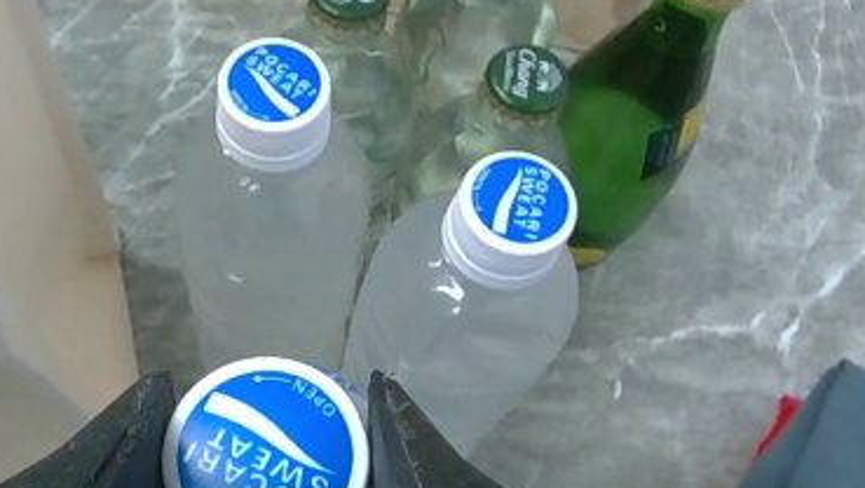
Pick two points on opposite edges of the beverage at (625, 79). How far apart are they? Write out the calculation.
Real size ≈ 4.9 cm
Endpoints: (579, 61), (701, 109)
Apparent size = √((701 − 579)² + (109 − 61)²) = 131 px
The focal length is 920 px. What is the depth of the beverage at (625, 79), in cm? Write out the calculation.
Depth = focal length × real size ÷ apparent size = 920 × 4.9 ÷ 131 = 34.4 cm
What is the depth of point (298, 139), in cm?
24.1
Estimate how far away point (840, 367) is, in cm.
39.2
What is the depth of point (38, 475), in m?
0.10
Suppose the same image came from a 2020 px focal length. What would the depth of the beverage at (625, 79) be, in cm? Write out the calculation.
Depth = focal length × real size ÷ apparent size = 2020 × 4.9 ÷ 131 = 75.6 cm
